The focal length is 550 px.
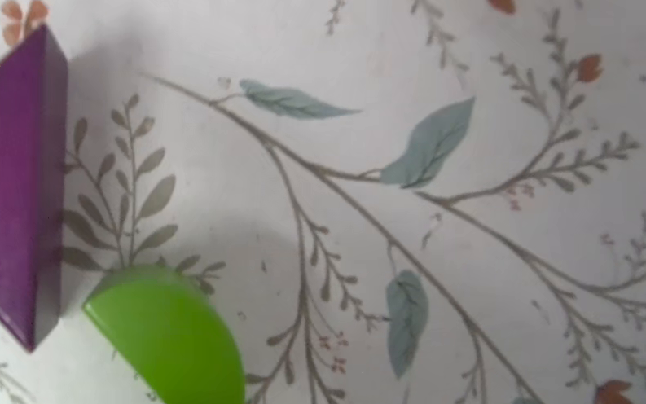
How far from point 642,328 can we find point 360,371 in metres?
0.07

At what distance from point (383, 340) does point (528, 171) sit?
0.05 metres

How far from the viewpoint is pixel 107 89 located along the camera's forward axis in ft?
0.40

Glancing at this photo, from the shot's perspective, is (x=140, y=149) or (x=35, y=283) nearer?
(x=35, y=283)

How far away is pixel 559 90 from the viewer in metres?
0.15

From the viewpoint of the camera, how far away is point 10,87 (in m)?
0.09

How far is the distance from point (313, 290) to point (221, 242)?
0.03m

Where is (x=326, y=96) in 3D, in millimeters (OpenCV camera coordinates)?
(-1, -24, 137)

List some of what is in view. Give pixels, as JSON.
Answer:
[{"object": "lime-green half-cylinder", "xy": [167, 354]}]

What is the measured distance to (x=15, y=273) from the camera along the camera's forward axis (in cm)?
8.8

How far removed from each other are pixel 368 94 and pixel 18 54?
0.271 feet

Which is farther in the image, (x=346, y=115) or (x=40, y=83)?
(x=346, y=115)

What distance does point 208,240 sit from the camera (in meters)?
0.13

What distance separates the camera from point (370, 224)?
0.14 metres

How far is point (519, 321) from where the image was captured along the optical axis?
0.15 meters

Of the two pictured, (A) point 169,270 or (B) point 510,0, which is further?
(B) point 510,0

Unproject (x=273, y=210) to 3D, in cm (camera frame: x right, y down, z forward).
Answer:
(-1.3, 0.2, 13.3)

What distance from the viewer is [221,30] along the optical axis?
0.427ft
